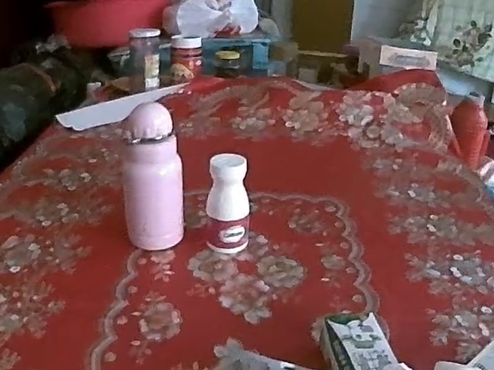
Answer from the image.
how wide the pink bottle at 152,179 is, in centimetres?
6.5

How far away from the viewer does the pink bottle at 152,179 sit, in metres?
0.487

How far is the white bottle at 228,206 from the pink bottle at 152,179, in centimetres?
8.8

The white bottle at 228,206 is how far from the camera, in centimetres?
50.9

